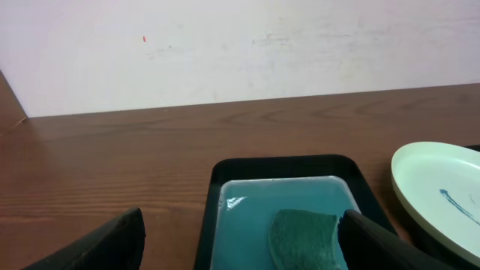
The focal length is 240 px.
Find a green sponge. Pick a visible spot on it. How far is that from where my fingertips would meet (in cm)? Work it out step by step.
Where the fingertips would meet: at (239, 221), depth ≈ 9.5 cm
Green sponge: at (304, 229), depth ≈ 24.8 cm
Forward = object depth − fingertip depth = 24.8 − 9.5 = 15.3 cm
Right of the fingertips ≈ 6.4 cm
Down from the fingertips ≈ 6.2 cm
Straight-line distance = √(forward² + right² + down²) = √(15.3² + 6.4² + 6.2²) = 17.7 cm
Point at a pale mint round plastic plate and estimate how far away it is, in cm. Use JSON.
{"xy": [436, 167], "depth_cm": 31.4}
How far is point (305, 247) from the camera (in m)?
0.232
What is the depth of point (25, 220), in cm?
32.4
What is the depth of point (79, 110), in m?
0.620
